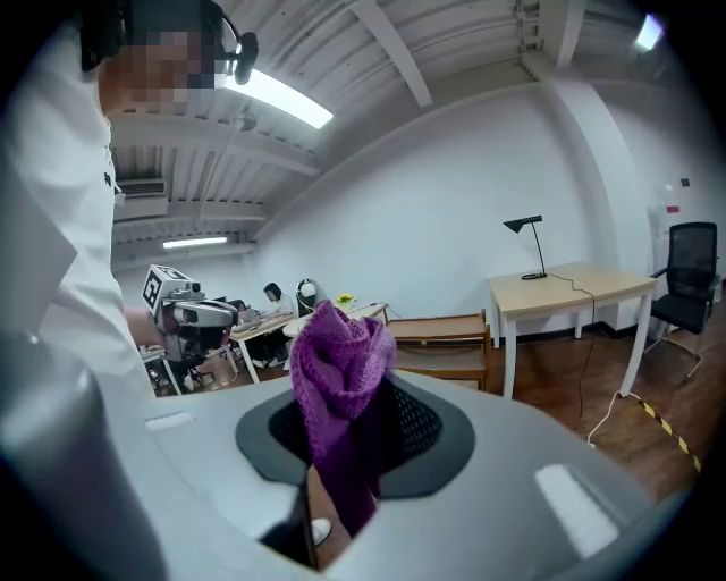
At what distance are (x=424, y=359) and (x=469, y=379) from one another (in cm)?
28.9

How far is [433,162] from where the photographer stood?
1.451m

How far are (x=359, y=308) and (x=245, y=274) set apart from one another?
3.996 m

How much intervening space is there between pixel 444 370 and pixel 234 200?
3.758 metres

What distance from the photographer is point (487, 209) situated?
1290 millimetres

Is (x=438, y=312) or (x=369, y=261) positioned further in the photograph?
(x=369, y=261)

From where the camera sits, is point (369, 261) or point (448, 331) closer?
point (448, 331)

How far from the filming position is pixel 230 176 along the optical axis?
1822 millimetres

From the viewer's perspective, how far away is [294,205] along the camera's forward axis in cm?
271.3

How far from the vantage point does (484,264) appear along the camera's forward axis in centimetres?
139.9

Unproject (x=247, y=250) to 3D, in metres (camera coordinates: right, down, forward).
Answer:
(-2.861, -0.891, 3.727)

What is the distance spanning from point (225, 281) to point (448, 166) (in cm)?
496.6

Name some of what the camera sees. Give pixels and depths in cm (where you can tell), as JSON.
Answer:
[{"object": "shelf", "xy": [444, 336], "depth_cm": 79.3}, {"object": "cloth", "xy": [339, 361]}]

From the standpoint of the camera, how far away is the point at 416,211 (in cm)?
167.7

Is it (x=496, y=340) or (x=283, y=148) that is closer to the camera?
(x=496, y=340)

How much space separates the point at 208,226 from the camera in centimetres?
284.3

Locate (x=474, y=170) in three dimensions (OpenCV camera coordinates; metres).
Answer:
(1.054, -1.090, 1.260)

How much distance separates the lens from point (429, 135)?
1386 mm
